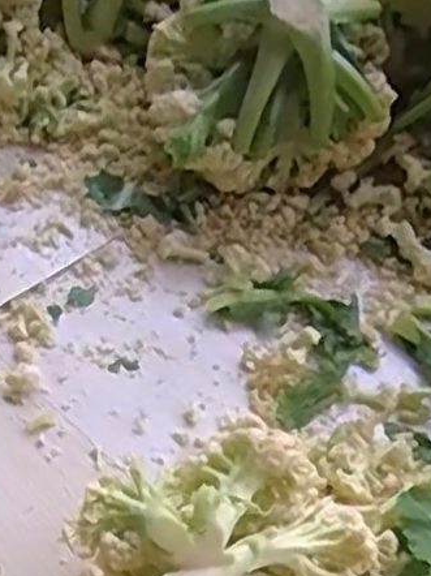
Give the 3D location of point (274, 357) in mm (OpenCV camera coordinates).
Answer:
(38, 47, 556)

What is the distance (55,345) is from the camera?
55.1 centimetres

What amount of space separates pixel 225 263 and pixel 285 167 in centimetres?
9.1

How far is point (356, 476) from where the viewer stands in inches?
19.69

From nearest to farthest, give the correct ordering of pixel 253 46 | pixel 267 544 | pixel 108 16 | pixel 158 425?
pixel 267 544, pixel 158 425, pixel 253 46, pixel 108 16

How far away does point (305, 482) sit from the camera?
17.06 inches

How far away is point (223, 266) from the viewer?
602mm

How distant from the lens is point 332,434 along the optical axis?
527 mm

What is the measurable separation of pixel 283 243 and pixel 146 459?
0.20m

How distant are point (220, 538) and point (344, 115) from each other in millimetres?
325

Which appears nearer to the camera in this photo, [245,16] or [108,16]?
[245,16]

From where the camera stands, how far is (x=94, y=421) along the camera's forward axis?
1.714ft

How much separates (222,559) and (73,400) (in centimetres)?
17.1

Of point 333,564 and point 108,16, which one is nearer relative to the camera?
point 333,564

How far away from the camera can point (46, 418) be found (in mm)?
519

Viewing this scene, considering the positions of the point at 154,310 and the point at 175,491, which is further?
the point at 154,310

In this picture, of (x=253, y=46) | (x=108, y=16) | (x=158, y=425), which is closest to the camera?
(x=158, y=425)

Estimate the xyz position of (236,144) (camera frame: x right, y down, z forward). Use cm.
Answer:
(1.3, -9.7, 58.1)

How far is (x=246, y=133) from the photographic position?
0.58m

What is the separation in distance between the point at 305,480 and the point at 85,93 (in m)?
0.38

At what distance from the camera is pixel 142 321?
574 millimetres

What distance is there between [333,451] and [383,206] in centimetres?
20.8

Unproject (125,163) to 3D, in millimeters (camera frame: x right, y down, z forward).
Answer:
(-70, -95, 645)
